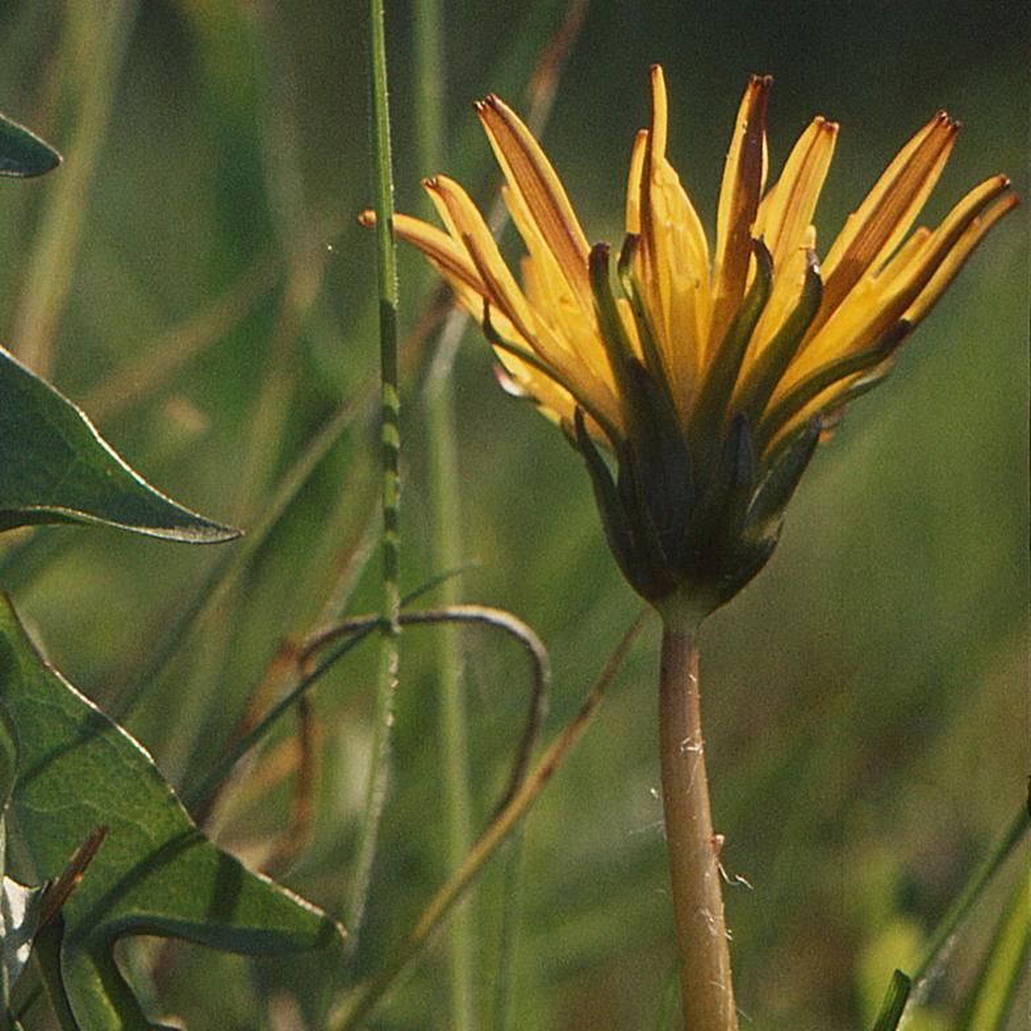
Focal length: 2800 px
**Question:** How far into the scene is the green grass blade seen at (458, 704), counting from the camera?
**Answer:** about 0.162 meters

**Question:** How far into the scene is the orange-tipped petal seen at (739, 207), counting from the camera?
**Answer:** about 0.118 meters

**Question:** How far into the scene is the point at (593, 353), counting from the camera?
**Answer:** about 0.122 meters

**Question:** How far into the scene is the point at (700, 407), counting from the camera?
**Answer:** about 0.121 meters

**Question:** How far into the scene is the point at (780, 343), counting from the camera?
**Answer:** about 0.119 meters

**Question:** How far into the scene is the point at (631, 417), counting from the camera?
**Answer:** about 0.121 meters

